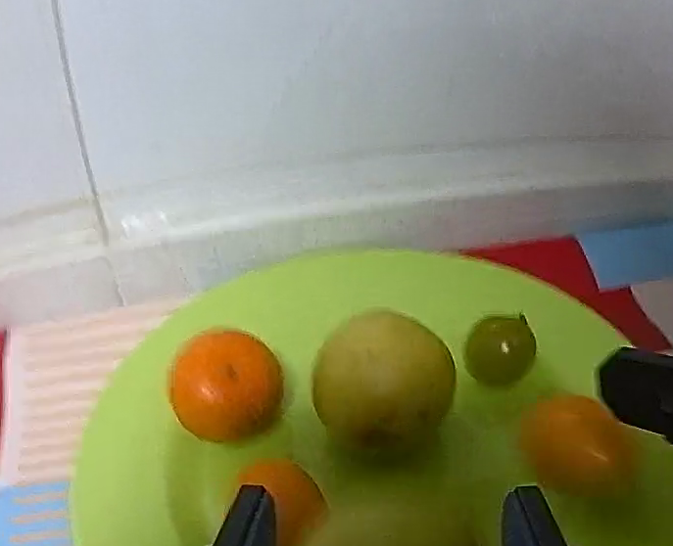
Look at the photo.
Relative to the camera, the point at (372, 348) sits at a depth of 190 millimetres.
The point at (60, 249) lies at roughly 262 millimetres from the camera.
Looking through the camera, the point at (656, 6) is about 259 millimetres away.
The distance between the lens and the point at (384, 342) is 191 millimetres.
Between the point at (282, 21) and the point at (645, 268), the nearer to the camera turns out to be the point at (282, 21).
